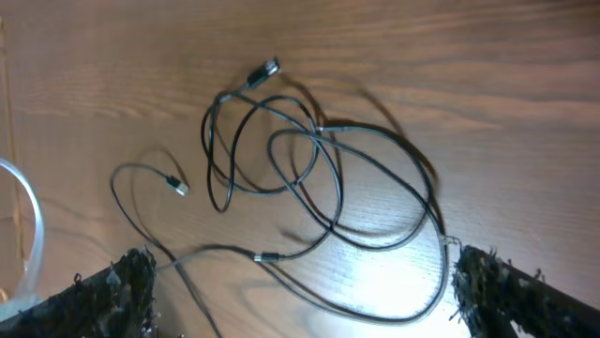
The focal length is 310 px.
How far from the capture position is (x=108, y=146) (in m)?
0.510

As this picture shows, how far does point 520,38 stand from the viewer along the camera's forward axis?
0.720ft

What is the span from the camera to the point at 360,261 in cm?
30.1

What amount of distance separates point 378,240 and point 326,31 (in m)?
0.207

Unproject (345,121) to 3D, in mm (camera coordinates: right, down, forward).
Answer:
(47, -44, 294)

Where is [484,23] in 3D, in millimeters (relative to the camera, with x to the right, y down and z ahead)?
(143, -109, 230)

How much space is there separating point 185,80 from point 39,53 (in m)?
0.432

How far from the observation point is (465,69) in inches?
9.41

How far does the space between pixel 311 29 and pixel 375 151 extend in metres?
0.137

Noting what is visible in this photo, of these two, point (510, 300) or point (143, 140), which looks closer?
point (510, 300)

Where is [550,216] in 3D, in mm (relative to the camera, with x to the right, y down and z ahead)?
(186, 36, 221)

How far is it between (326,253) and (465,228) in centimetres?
13.4

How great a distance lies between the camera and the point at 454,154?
9.81 inches

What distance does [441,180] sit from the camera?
10.10 inches

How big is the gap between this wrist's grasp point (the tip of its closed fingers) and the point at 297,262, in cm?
25.5

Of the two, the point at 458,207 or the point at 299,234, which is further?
the point at 299,234

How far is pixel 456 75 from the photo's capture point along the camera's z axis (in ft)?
0.796

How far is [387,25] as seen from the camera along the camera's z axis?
26.5 centimetres

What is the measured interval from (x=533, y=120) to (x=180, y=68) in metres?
0.387

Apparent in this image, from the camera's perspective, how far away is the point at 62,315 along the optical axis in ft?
0.201

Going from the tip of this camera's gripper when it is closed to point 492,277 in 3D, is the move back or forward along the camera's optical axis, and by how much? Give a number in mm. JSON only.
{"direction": "back", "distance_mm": 18}

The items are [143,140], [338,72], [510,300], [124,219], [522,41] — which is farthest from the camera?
[124,219]

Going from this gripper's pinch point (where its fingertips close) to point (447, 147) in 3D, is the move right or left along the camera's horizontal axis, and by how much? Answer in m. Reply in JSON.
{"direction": "right", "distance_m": 0.125}

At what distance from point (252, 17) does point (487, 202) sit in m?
0.295

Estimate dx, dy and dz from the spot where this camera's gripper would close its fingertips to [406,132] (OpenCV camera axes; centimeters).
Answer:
(9.6, -6.5, 17.2)

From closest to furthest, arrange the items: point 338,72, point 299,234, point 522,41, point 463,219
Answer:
point 522,41 < point 463,219 < point 338,72 < point 299,234

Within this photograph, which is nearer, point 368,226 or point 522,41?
point 522,41
